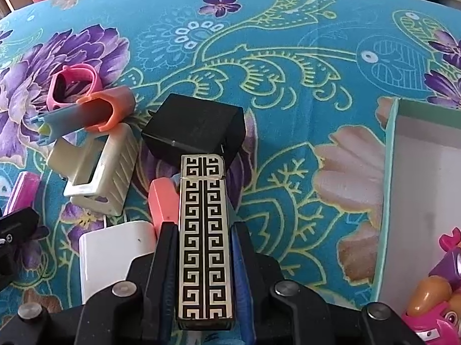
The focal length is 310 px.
the patterned lighter width, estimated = 0.7 inches.
closest to lens, the patterned lighter or the floral teal bedspread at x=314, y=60 = The patterned lighter.
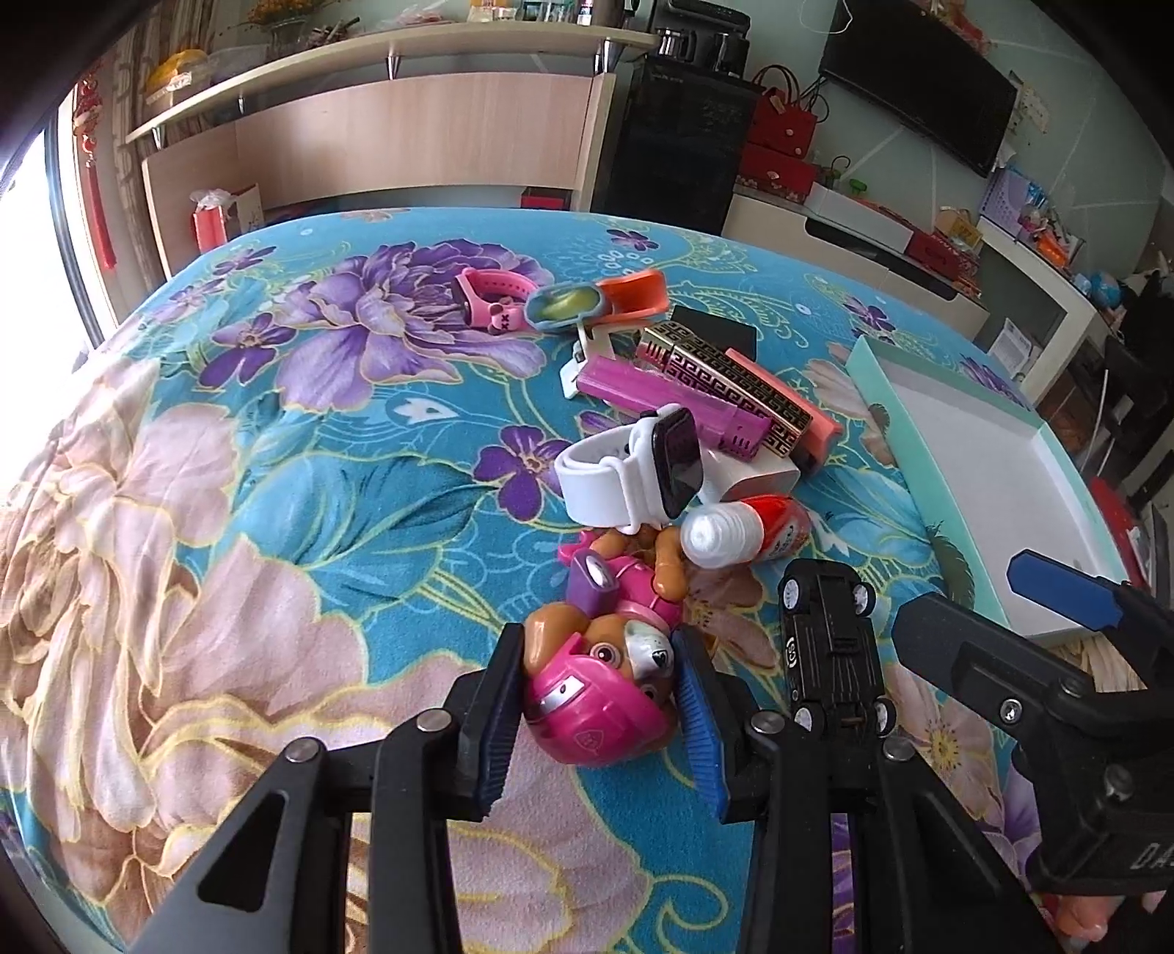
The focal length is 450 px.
the white smartwatch width, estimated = 1.8 inches.
closest to lens, the flowered cloth or the white smartwatch = The white smartwatch.
